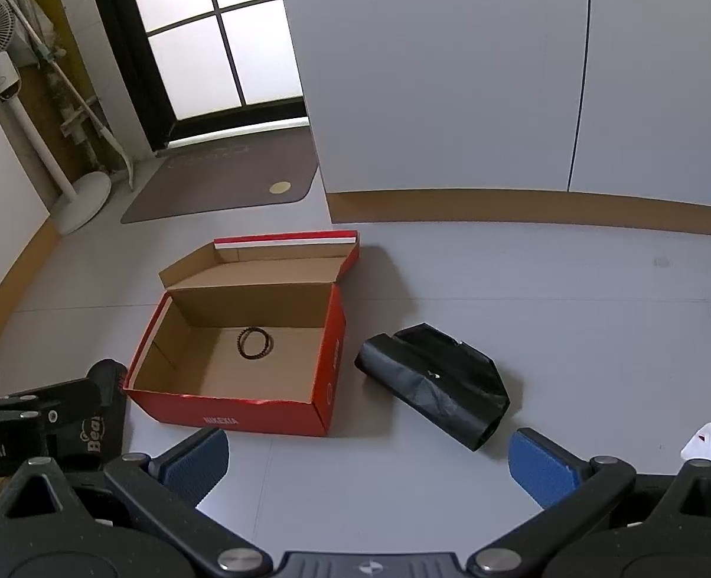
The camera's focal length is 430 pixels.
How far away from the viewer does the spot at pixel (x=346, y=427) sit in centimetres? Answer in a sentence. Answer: The camera's distance to the spot at pixel (x=346, y=427) comes out to 60.0 cm.
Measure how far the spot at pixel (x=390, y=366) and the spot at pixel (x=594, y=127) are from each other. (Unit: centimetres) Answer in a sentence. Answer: The vector from the spot at pixel (x=390, y=366) to the spot at pixel (x=594, y=127) has a length of 55.2 cm.
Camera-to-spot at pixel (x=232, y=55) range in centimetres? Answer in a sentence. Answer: The depth of the spot at pixel (x=232, y=55) is 112.8 cm.
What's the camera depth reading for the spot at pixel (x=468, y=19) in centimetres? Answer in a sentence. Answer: The camera is separated from the spot at pixel (x=468, y=19) by 55.3 cm.
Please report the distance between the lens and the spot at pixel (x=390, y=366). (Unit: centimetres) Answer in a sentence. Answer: The camera's distance to the spot at pixel (x=390, y=366) comes out to 57.7 cm.
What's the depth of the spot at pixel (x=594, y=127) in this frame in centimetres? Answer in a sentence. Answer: From where the picture was taken, the spot at pixel (x=594, y=127) is about 64.9 cm away.
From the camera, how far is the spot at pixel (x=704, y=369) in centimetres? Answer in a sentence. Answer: In camera coordinates, the spot at pixel (x=704, y=369) has a depth of 56.2 cm.
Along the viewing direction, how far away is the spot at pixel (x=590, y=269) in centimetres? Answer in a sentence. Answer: The estimated depth of the spot at pixel (x=590, y=269) from the camera is 74.2 cm.
